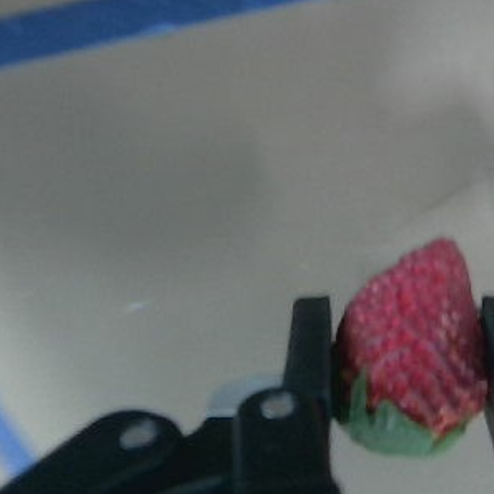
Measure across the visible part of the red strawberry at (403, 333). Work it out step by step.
Real size ≈ 3.5 cm
Opposite edges: (394, 264), (419, 454)
Apparent size = √((419 − 394)² + (454 − 264)²) = 192 px
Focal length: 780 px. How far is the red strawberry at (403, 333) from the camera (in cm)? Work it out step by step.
Distance from the camera = focal length × real size ÷ apparent size = 780 × 3.5 ÷ 192 = 14.2 cm
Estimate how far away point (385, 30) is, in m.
0.155
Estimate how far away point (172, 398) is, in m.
0.208
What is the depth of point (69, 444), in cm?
10.2
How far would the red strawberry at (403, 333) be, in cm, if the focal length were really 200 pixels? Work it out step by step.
Distance from the camera = focal length × real size ÷ apparent size = 200 × 3.5 ÷ 192 = 3.6 cm
